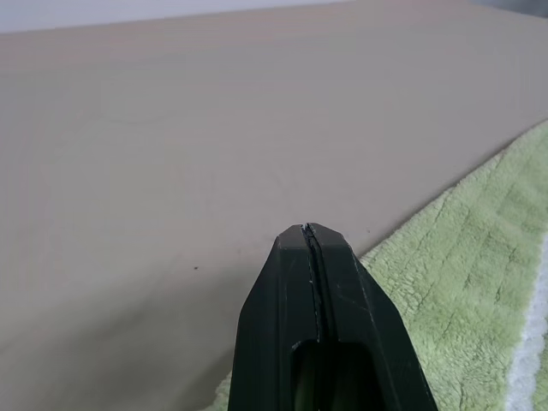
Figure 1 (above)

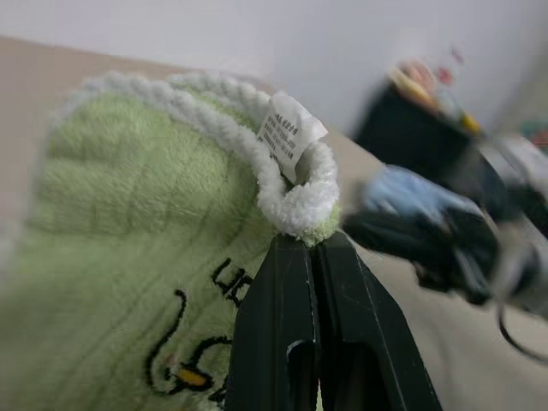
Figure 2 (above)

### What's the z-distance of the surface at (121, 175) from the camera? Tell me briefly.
4.5 inches from the camera.

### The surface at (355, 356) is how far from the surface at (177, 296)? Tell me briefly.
It comes to 2.6 inches.

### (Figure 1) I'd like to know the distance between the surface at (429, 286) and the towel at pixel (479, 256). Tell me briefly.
Straight line: 1.4 inches.

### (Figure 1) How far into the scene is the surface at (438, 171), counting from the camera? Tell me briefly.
I'd say 8.7 inches.

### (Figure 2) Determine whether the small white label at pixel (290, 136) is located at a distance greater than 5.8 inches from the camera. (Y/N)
N

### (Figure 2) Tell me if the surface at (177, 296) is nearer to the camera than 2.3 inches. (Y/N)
N

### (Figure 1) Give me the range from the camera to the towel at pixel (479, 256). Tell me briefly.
About 6.3 inches.

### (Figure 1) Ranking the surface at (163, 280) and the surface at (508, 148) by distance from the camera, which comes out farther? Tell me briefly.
The surface at (508, 148) is the more distant one.

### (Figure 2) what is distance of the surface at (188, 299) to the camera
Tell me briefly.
4.2 inches or so.

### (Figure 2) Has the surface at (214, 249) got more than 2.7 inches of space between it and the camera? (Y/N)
Y

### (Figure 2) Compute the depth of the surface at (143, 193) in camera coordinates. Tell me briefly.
About 4.5 inches from the camera.

